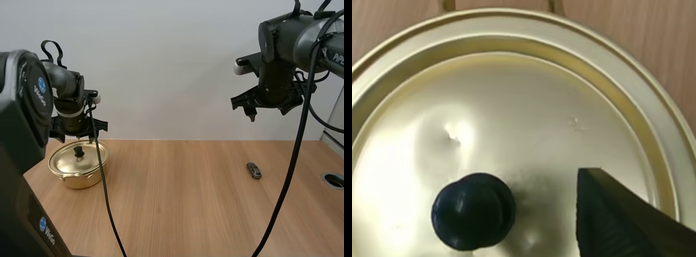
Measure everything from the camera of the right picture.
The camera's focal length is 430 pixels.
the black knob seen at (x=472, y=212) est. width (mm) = 31
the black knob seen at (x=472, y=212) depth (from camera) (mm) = 143
